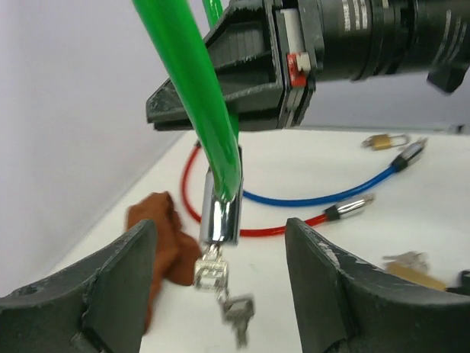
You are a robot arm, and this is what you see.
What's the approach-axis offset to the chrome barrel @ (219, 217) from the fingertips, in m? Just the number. 0.016
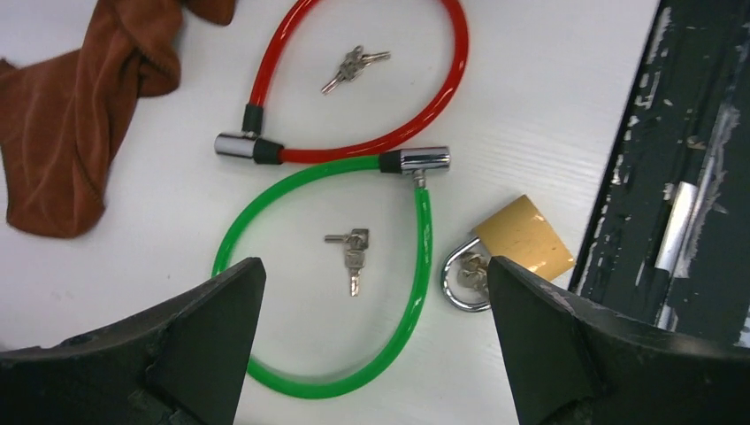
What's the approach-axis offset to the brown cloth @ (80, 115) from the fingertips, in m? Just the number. 0.231
